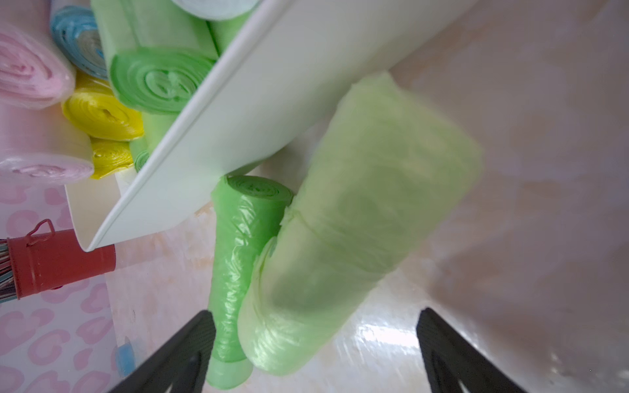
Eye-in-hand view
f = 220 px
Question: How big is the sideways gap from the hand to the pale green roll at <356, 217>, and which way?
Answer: My estimate is 1.5 cm right.

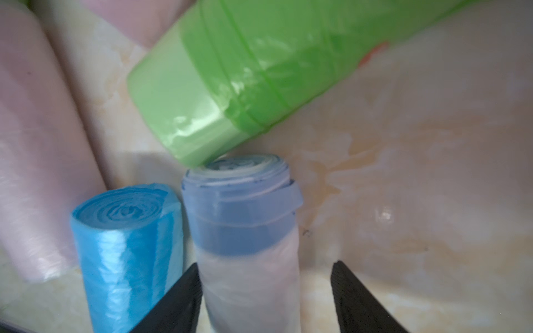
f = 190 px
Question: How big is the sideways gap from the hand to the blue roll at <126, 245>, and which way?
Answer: My estimate is 6.5 cm left.

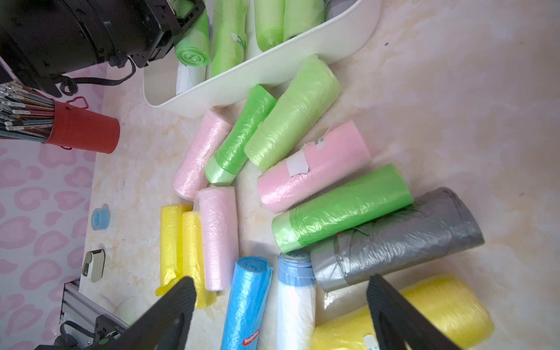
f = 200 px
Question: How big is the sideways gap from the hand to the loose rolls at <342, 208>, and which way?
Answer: My estimate is 6.6 cm right.

